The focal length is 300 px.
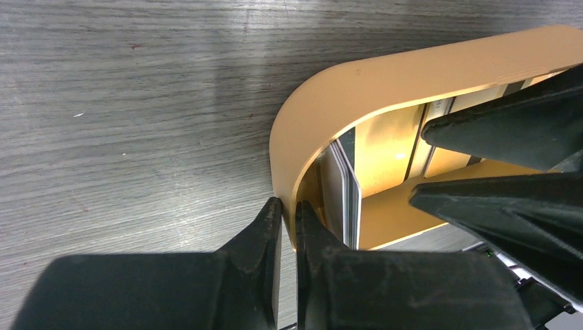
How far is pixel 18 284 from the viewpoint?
137mm

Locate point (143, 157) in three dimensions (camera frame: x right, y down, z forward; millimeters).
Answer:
(-61, -4, 122)

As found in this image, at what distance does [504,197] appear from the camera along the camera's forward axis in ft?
0.347

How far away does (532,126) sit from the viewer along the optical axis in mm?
127

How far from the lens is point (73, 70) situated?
9.2 cm

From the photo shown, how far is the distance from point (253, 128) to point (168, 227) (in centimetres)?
7.0

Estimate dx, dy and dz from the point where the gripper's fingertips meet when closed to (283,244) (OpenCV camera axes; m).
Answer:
(-0.003, 0.039, 0.068)

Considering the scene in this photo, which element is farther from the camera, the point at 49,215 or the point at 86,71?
the point at 49,215

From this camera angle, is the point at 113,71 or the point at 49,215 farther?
the point at 49,215

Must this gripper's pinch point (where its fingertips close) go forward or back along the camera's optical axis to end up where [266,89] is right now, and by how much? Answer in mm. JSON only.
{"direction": "back", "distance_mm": 23}

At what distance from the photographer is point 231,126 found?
5.16 inches

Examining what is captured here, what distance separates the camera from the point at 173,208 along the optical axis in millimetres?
147

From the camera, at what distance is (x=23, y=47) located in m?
0.083

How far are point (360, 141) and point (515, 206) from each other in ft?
0.235

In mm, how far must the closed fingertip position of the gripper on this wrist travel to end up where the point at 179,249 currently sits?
72

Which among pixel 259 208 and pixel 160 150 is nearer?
pixel 160 150

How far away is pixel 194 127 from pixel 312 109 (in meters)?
0.050

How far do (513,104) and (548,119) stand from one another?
0.015 metres

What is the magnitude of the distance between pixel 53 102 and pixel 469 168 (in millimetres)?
236

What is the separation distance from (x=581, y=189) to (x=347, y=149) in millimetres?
88

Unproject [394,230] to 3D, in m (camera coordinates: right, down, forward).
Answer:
(0.064, 0.039, 0.182)

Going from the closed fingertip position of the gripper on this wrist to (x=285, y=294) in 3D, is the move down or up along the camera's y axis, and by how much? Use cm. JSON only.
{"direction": "down", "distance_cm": 10.1}

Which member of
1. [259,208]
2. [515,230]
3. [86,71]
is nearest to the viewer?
[86,71]

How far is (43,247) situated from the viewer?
12.9 cm

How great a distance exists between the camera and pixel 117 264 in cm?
3.3

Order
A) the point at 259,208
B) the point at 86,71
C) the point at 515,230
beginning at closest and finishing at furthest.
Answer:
the point at 86,71 < the point at 515,230 < the point at 259,208

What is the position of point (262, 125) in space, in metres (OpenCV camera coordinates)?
(-0.013, -0.019, 0.138)
